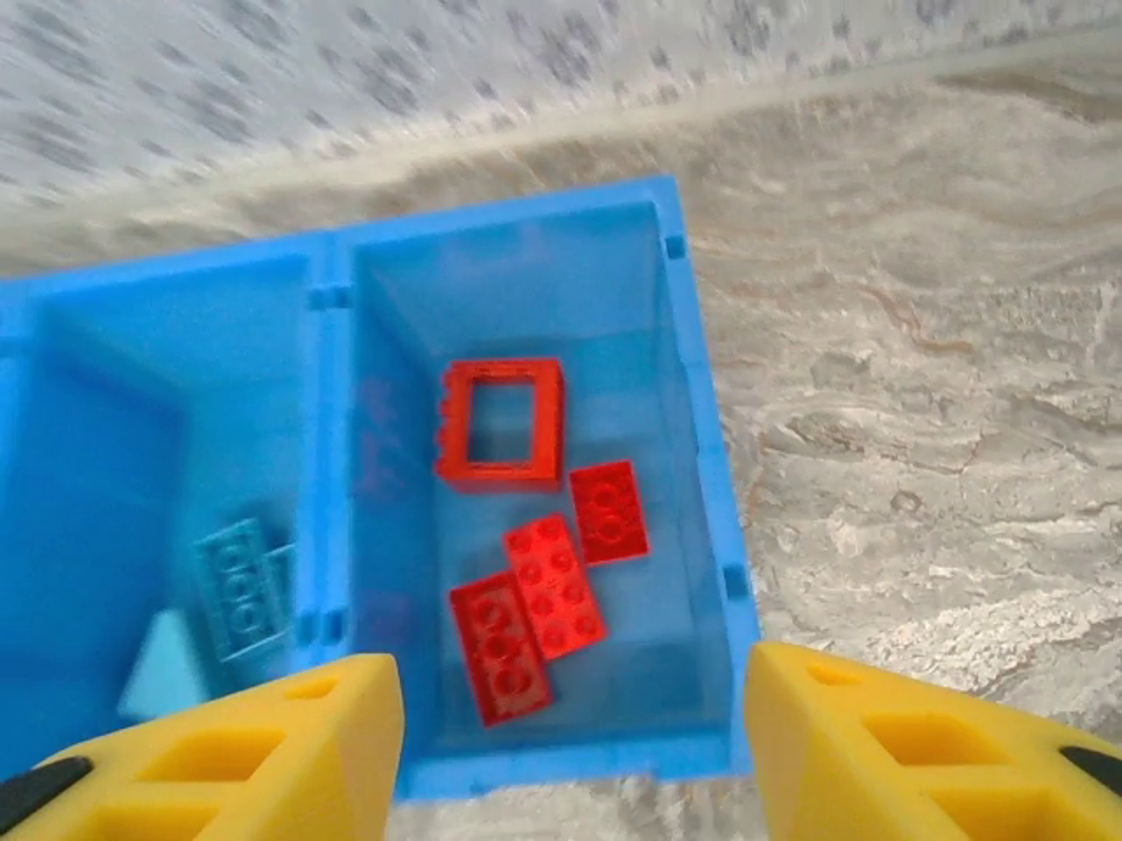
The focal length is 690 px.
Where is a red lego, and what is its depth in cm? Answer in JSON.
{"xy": [544, 556], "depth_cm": 33.1}
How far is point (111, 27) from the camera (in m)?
0.38
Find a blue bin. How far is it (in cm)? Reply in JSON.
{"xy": [188, 395], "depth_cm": 39.8}
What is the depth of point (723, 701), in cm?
26.7
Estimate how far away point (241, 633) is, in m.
0.34
